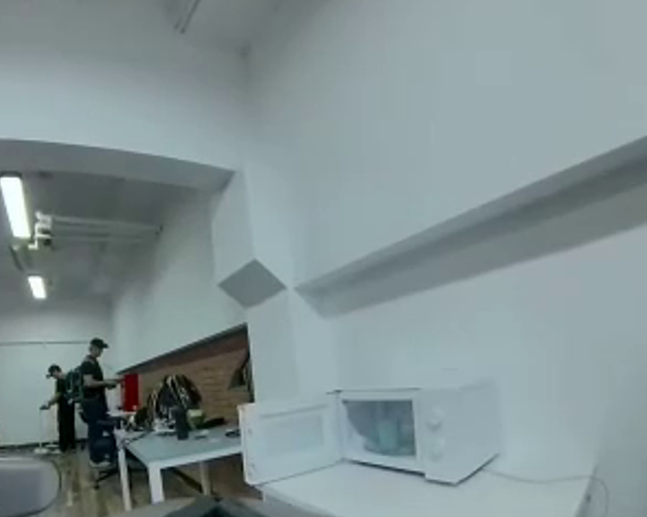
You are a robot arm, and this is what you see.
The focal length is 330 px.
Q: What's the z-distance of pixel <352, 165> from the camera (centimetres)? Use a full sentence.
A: Looking through the camera, pixel <352, 165> is about 132.7 centimetres away.
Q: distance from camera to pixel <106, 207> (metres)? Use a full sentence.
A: Pixel <106, 207> appears at a camera distance of 3.162 metres.
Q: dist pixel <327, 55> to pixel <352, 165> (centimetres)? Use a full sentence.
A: Pixel <327, 55> and pixel <352, 165> are 58.9 centimetres apart.
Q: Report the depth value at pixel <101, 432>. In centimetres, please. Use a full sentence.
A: The z-distance from the camera to pixel <101, 432> is 330.1 centimetres.
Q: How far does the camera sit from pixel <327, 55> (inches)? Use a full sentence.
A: Pixel <327, 55> has a depth from the camera of 58.5 inches.
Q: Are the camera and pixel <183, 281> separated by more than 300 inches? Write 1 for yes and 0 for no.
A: 0
